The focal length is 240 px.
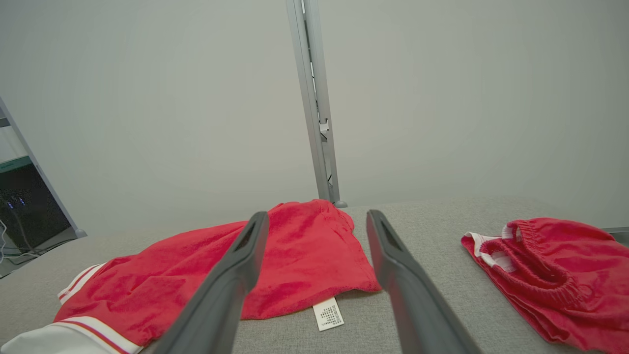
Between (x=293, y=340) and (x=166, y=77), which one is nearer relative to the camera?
(x=293, y=340)

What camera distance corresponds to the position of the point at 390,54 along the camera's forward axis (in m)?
0.60

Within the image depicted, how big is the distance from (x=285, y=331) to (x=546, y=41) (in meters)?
0.80

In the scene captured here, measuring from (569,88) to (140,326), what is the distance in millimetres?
944

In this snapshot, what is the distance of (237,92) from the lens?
666mm

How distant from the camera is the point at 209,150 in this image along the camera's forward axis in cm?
73.8

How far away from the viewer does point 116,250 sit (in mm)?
452

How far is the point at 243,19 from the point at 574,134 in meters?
0.90

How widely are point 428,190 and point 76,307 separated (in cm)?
77.2

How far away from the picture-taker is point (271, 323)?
0.24m

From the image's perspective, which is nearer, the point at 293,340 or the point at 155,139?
the point at 293,340

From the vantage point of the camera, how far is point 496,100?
1.973 ft

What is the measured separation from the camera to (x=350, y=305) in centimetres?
24.8

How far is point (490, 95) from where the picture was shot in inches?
23.63

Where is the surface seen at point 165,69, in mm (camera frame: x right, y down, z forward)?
(-402, -298, 658)

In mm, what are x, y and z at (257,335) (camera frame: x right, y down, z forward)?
(-52, 152, 233)

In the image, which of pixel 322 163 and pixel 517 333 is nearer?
pixel 517 333

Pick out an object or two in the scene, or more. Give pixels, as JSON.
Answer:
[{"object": "garment", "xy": [206, 265]}]
